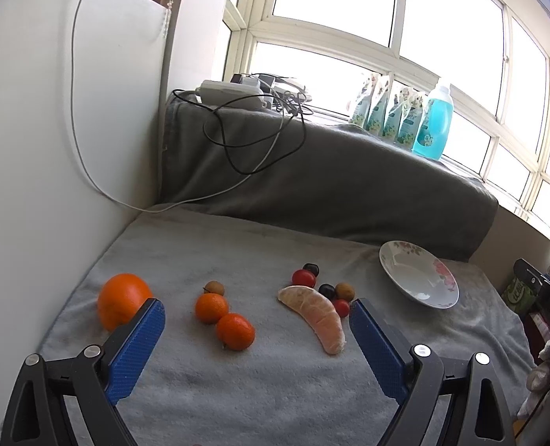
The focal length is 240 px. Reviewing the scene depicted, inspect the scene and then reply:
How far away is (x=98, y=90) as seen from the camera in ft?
0.67

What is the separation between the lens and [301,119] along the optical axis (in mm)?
405

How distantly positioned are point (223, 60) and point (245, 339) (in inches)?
42.19

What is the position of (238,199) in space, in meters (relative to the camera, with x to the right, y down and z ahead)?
(-0.070, -0.046, 0.464)

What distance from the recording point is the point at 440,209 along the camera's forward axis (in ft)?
1.51

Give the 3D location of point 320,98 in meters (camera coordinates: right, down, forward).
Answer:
(0.231, -0.617, 1.072)

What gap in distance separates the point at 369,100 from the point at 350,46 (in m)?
0.44

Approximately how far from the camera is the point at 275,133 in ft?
1.29

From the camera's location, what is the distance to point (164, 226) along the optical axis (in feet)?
1.24

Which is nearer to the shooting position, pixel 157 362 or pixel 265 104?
pixel 157 362

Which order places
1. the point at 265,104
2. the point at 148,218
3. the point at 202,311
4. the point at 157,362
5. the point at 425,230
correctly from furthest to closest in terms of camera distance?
1. the point at 425,230
2. the point at 265,104
3. the point at 148,218
4. the point at 202,311
5. the point at 157,362

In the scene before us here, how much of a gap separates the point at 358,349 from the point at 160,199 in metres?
0.45

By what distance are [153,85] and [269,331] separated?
1.398 feet

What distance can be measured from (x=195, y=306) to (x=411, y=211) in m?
0.46

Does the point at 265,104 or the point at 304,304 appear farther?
the point at 265,104

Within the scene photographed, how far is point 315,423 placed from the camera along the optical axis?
0.541 feet

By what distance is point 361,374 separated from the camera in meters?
0.22

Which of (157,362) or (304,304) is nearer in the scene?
(157,362)

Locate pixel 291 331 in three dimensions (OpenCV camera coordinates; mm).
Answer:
(20, 127, 265)

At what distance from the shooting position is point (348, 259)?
1.333ft

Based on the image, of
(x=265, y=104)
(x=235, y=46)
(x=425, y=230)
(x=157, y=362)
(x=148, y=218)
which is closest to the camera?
(x=157, y=362)

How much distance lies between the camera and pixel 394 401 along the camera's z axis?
0.19m

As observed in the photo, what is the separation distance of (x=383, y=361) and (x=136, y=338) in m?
0.10
